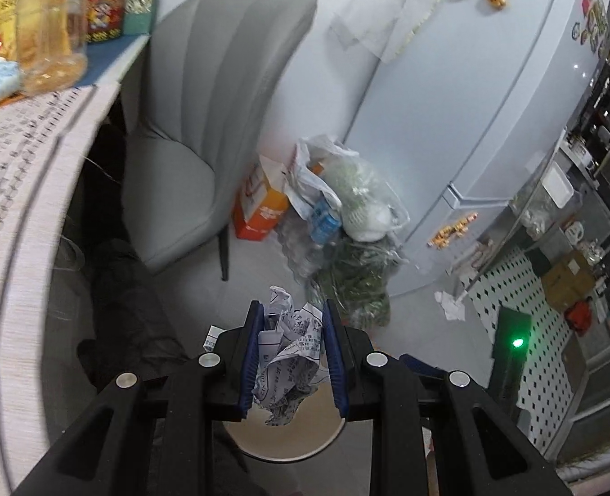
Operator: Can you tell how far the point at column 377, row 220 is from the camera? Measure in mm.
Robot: 774 mm
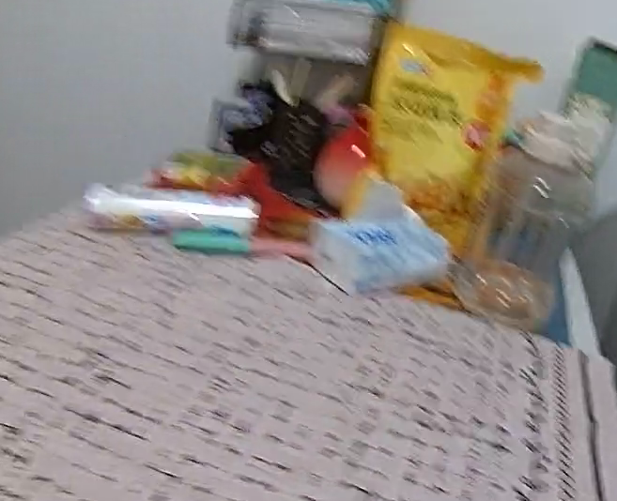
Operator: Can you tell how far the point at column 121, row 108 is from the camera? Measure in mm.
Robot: 1251 mm
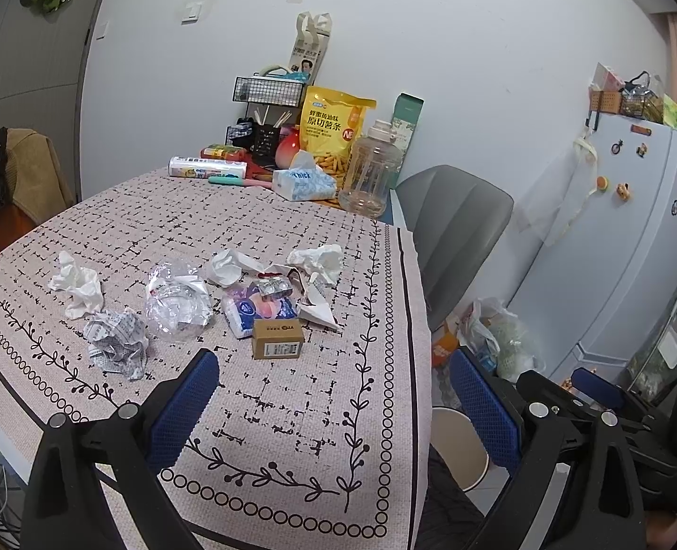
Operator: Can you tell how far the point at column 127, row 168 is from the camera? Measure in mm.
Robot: 1180 mm
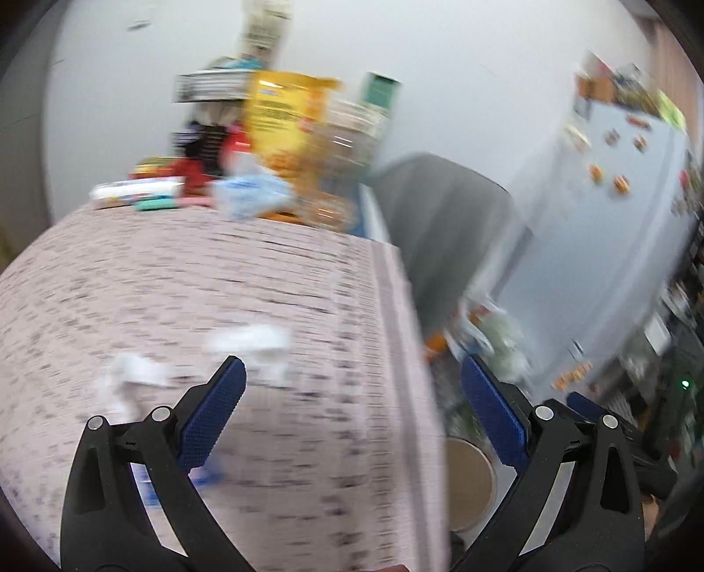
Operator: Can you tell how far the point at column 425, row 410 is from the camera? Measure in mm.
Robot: 234 mm
